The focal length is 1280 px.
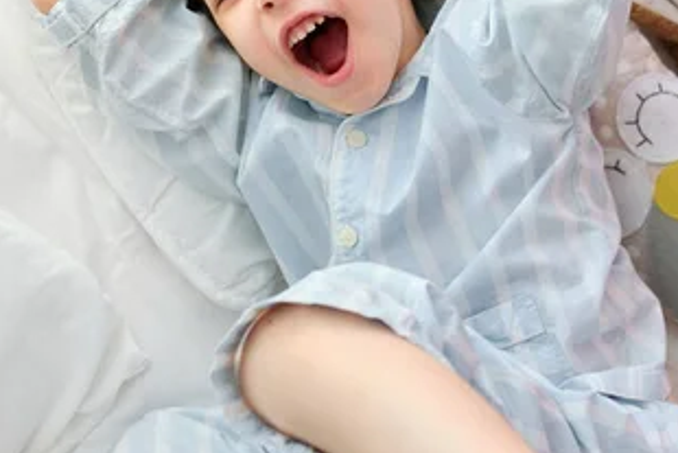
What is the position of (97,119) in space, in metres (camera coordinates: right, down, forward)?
(-0.20, -0.09, 1.05)

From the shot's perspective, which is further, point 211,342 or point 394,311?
point 211,342

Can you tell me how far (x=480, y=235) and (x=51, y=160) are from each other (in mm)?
350

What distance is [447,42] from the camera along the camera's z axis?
99 centimetres

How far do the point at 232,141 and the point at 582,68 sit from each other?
0.30 m

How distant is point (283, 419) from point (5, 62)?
1.28 ft

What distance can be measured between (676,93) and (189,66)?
41 centimetres

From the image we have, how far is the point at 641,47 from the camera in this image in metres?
1.11

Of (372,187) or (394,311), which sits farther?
(372,187)

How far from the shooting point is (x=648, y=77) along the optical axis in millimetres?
1074

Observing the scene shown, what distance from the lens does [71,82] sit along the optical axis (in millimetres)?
1052

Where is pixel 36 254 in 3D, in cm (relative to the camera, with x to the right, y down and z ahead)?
(-21, 2, 91)

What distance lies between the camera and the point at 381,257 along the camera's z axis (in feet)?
3.26

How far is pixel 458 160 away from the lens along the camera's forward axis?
3.22 feet

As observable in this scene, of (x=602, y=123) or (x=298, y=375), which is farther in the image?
(x=602, y=123)

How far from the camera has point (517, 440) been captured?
0.80m

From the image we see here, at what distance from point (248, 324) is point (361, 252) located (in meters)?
0.15

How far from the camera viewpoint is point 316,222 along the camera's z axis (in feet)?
3.38

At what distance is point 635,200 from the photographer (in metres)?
1.07

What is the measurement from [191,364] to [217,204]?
0.14m

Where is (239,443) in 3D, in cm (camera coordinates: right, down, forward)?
(-7, 15, 90)
